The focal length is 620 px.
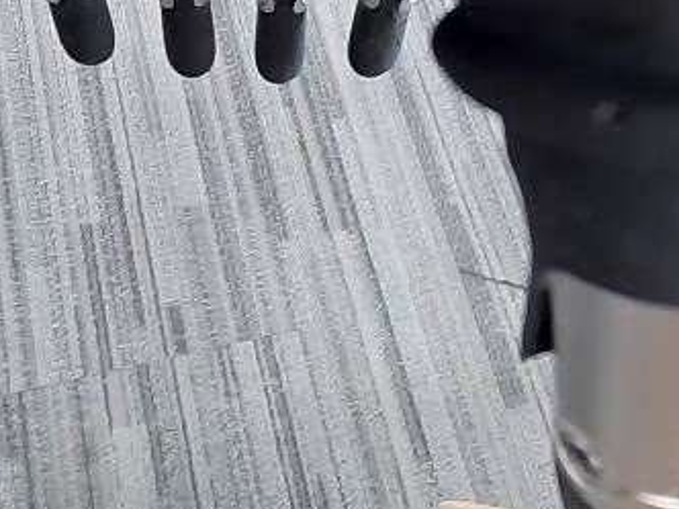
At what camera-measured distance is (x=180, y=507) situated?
1.813 feet

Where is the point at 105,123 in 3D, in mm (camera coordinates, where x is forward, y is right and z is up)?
(607, -244, 136)

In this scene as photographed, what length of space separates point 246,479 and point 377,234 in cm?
28.8

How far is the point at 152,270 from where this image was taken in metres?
0.591

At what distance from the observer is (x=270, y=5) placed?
0.519 feet

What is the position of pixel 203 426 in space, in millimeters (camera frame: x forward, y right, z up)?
(577, -127, -156)

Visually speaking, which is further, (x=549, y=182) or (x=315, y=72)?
(x=315, y=72)

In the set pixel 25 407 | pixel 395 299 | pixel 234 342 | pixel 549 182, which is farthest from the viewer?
pixel 395 299

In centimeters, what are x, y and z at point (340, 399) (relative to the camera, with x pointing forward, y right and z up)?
(63.8, -0.2, -14.2)

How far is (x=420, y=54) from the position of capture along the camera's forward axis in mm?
801

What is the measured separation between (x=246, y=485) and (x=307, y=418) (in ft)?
0.274

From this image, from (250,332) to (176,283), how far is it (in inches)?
3.46

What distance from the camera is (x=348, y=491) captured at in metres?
0.618

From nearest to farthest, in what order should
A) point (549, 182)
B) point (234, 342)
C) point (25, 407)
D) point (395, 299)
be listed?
point (549, 182), point (25, 407), point (234, 342), point (395, 299)

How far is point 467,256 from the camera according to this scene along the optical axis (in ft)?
2.439

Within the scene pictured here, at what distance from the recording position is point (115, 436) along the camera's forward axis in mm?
544

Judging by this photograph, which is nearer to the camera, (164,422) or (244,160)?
(164,422)

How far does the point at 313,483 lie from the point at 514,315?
301mm

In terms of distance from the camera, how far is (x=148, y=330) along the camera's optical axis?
57.7 cm

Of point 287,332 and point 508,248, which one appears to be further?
point 508,248

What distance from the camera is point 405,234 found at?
0.720m

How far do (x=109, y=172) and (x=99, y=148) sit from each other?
2.9 cm

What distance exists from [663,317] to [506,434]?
2.244 feet
